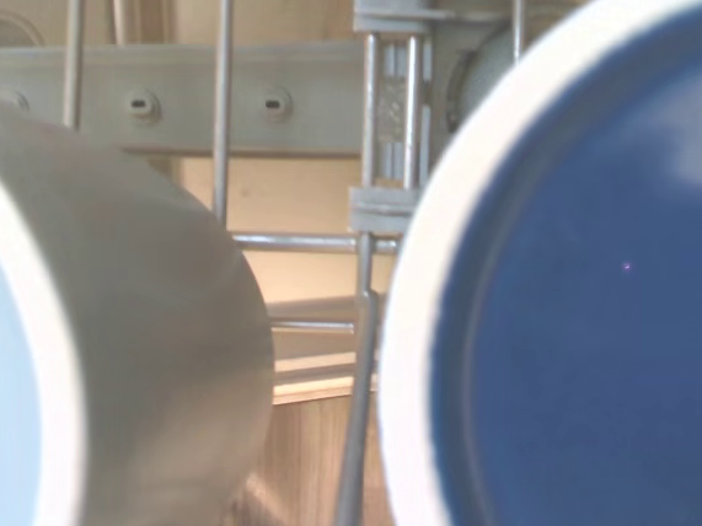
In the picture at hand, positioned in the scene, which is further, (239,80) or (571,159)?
(239,80)

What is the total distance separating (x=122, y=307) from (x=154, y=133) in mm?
137

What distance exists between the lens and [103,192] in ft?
0.286

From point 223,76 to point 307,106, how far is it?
1.61 inches

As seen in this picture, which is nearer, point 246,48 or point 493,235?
point 493,235

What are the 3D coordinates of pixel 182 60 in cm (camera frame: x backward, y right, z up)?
(-20.0, -4.5, 5.4)

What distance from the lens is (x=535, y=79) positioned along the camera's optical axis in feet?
0.215

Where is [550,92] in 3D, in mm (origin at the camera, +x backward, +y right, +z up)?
(-66, 18, 15)

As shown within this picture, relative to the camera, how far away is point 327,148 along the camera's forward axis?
199mm

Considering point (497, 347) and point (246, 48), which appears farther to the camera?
point (246, 48)

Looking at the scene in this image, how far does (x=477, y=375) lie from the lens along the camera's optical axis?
7.3 cm

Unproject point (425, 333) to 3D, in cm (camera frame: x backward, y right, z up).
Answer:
(-6.8, 0.7, -0.7)

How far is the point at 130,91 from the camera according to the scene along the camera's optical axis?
200 millimetres

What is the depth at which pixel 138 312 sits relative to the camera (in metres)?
0.079

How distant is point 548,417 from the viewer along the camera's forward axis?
0.250 feet

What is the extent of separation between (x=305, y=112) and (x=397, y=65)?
1.51 inches

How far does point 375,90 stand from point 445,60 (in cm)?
2.2

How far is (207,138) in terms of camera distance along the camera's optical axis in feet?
0.667

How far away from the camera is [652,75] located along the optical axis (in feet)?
0.226

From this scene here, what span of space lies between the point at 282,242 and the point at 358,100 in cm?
5.4

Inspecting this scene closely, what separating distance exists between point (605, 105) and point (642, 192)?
10 mm
